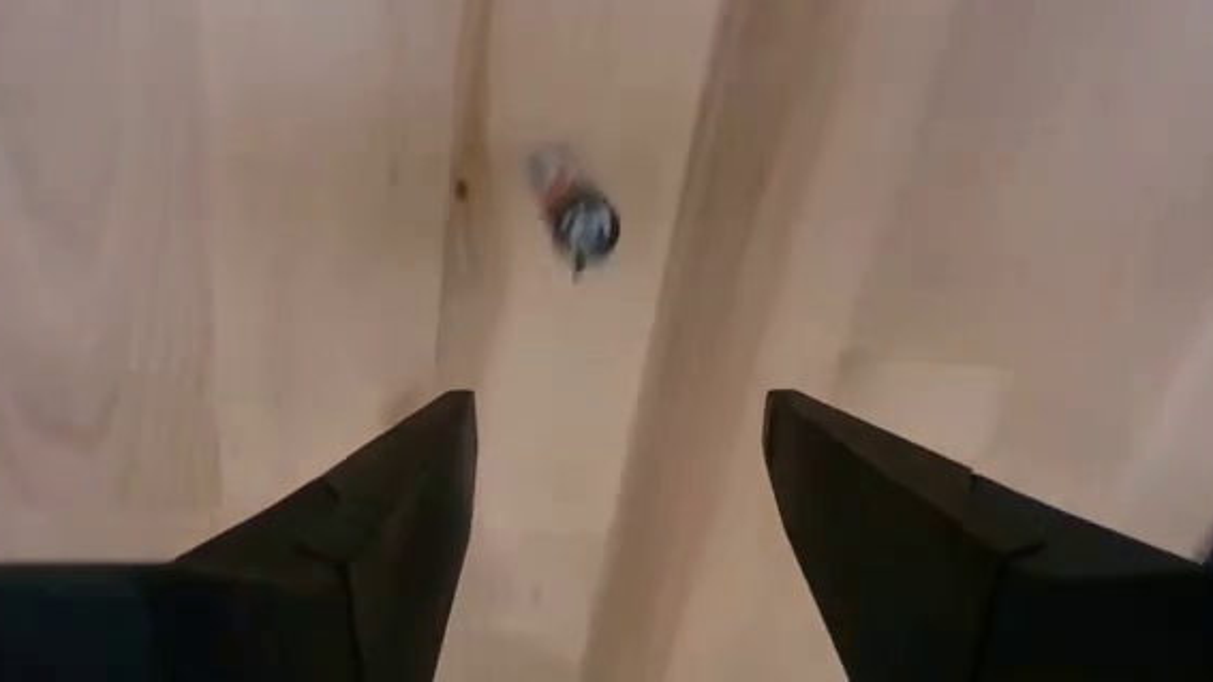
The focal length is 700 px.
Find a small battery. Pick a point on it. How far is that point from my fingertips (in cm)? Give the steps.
Where the fingertips would meet: pixel (622, 426), depth ≈ 11.0 cm
Small battery: pixel (578, 210), depth ≈ 14.4 cm
Forward = object depth − fingertip depth = 14.4 − 11.0 = 3.4 cm
Right of the fingertips ≈ -0.6 cm
Down from the fingertips ≈ -3.9 cm
Distance = √(forward² + right² + down²) = √(3.4² + (-0.6)² + (-3.9)²) = 5.2 cm
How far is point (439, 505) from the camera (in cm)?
9.4
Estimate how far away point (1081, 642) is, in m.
0.051
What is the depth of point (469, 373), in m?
0.156
